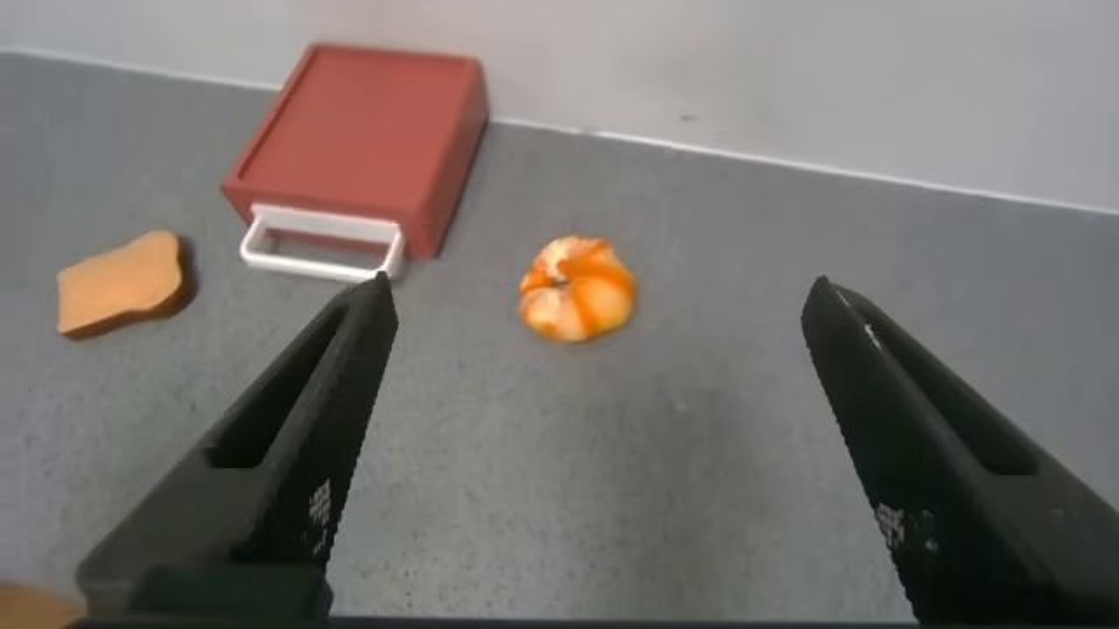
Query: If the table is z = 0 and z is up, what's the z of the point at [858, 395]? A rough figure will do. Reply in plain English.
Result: Its height is 36 cm.
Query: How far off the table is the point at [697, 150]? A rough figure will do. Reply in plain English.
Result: Its height is 0 cm.
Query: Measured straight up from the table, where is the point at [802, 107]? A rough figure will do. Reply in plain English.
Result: It's 7 cm up.
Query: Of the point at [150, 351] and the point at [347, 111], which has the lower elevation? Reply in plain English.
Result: It's the point at [150, 351].
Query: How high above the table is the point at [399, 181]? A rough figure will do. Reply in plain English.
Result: It's 7 cm up.
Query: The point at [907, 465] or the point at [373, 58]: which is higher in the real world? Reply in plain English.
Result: The point at [907, 465] is higher.
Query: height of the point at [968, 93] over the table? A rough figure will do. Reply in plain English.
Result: It's 11 cm up.
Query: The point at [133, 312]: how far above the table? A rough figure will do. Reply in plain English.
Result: It's 2 cm up.
